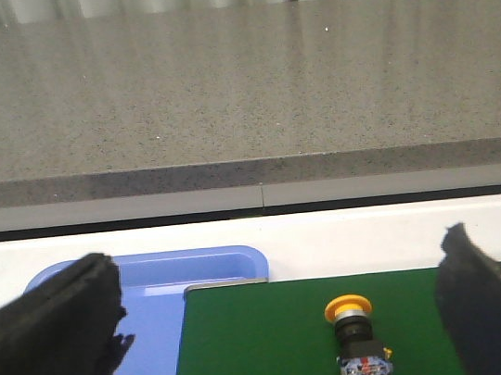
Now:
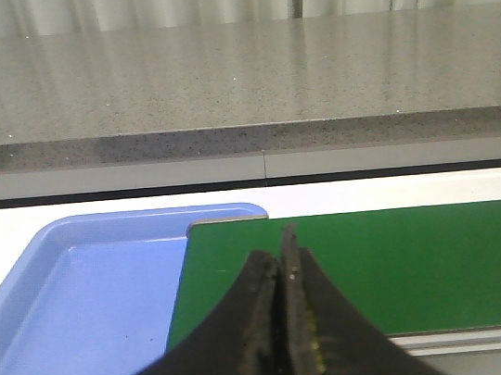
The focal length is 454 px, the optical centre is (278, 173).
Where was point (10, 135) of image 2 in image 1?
out of view
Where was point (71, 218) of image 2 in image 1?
[63, 264]
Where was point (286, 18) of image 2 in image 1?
[281, 0]
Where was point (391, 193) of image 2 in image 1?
[394, 227]
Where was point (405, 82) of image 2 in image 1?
[409, 101]
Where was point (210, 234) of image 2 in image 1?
[208, 303]
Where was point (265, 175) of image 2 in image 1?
[263, 204]
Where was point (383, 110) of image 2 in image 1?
[386, 141]
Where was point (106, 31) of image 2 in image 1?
[90, 19]
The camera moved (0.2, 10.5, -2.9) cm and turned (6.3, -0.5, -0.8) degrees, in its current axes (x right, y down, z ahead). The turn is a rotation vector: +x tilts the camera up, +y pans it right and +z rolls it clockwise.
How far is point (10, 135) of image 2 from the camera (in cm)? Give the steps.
In image 1: out of view, so can't triangulate
Depth by eye ≈ 59.9 cm
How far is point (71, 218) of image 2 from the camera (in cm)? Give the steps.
In image 1: (63, 264)
Lens distortion: small
Without the rotation = (63, 264) rotated by (-6.3, 0.5, 0.8) degrees = (60, 314)
Parallax in y = 314 - 218 = 96 px
Pixels from centre = 314 - 173 = 141 px
Depth = (focal length × move down - pixels from centre × move ahead) / parallax = (454 × 10.5 - 141 × (-2.9)) / 96 = (4767 - (-408.9)) / 96 = 5175.9 / 96 = 53.9 cm
